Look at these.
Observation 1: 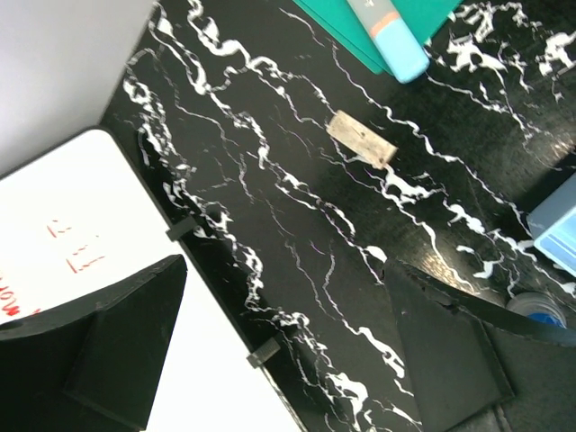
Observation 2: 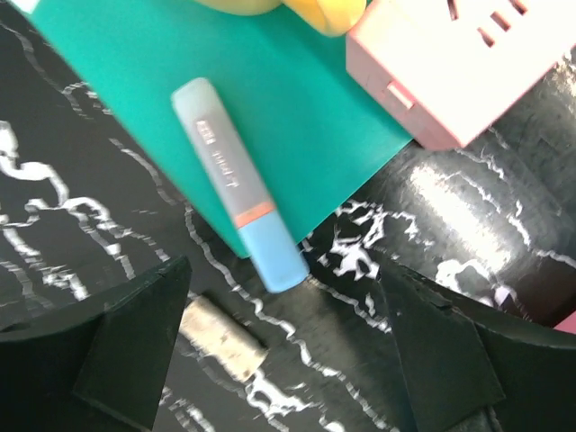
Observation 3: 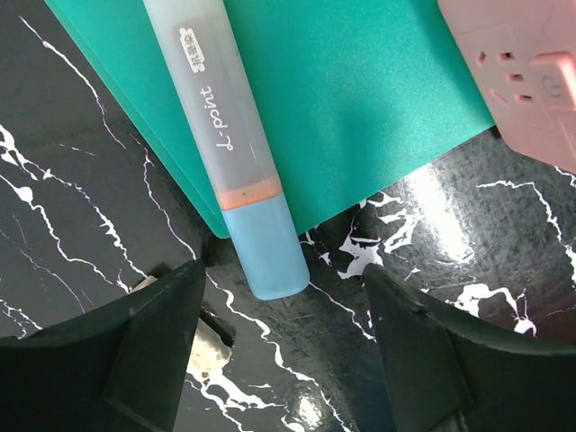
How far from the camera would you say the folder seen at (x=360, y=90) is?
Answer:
~12.2 cm
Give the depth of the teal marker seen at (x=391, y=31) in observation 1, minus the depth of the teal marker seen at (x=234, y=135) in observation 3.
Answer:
12.9 cm
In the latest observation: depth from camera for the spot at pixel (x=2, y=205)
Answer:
~15.1 cm
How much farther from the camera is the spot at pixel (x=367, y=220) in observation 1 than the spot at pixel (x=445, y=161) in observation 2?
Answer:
11.2 cm
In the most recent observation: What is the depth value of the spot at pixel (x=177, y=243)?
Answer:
~15.3 cm
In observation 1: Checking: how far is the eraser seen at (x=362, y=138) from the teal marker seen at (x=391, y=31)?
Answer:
~7.5 cm
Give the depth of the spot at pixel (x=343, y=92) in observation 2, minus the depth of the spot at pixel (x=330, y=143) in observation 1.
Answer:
-11.7 cm
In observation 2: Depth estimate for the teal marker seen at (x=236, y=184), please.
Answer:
~17.9 cm
